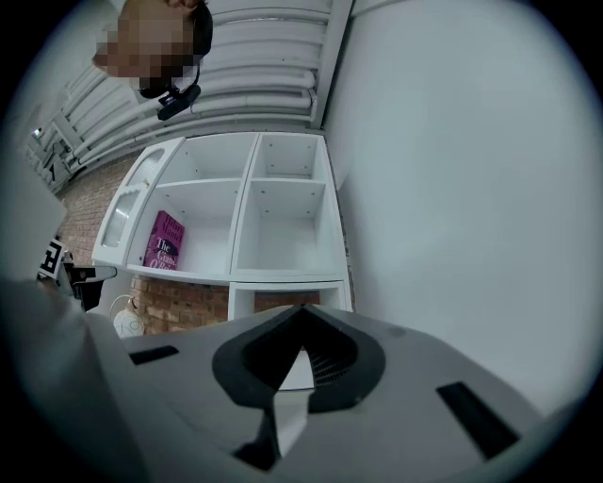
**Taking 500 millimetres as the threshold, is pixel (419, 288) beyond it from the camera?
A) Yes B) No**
B

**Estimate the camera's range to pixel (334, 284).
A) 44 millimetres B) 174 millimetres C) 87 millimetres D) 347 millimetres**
D

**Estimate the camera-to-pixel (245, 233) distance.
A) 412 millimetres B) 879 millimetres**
A

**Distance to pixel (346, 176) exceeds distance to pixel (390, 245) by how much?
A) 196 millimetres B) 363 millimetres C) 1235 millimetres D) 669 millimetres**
B

